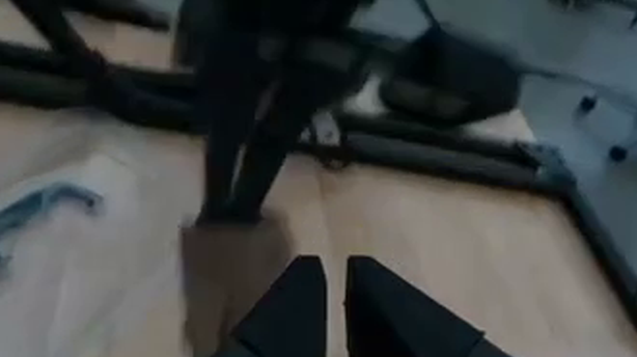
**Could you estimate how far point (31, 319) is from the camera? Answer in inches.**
Roughly 15.7 in

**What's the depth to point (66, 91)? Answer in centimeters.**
Roughly 55.8 cm

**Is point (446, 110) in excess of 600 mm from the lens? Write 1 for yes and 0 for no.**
0

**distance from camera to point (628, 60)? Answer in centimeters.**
Roughly 361.7 cm

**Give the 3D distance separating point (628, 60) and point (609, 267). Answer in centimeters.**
Roughly 338.3 cm

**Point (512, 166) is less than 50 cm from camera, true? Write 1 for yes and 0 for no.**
0

